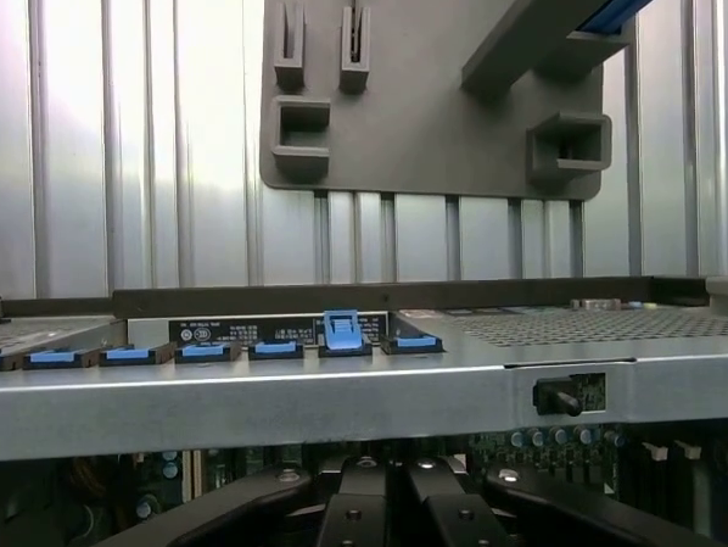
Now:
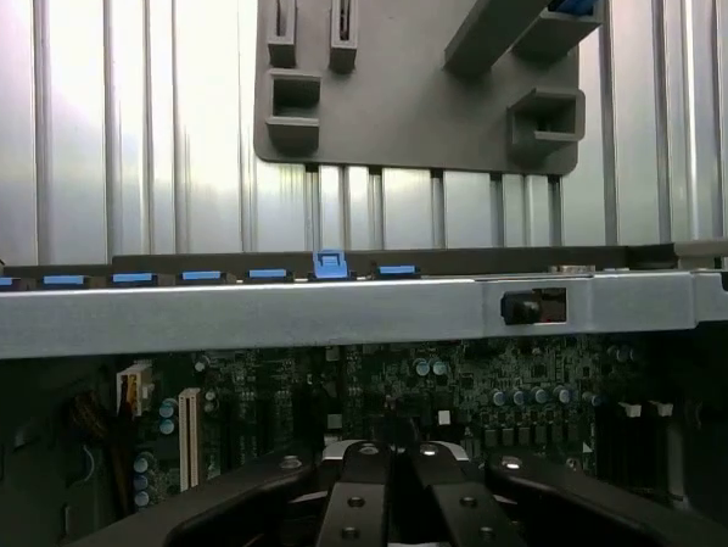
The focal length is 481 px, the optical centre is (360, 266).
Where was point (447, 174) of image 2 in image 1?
[463, 200]
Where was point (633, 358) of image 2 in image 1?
hidden
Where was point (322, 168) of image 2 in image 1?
[331, 194]
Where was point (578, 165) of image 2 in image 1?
[602, 190]
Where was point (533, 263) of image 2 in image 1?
[554, 296]
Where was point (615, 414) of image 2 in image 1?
[640, 457]
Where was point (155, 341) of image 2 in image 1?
[151, 440]
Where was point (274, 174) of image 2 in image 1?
[281, 200]
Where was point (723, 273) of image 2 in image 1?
out of view
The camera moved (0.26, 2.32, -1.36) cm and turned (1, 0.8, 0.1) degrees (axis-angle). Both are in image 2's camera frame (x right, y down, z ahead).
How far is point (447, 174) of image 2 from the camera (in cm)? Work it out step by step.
In image 1: (463, 200)
Lens distortion: small
Without the rotation = (463, 200) rotated by (-1, -0.8, -0.1) degrees = (456, 209)
Shift in y = 209 - 174 = 35 px
Pixels from centre = 209 - 266 = -57 px
Depth = (focal length · move down - pixels from centre · move ahead) / shift = (481 · 2.32 - (-57) · (-1.36)) / 35 = (1115.92 - 77.52) / 35 = 1038.4 / 35 = 29.7 cm
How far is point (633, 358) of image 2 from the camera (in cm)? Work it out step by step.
In image 1: hidden, so can't triangulate
Depth by eye ≈ 29.5 cm
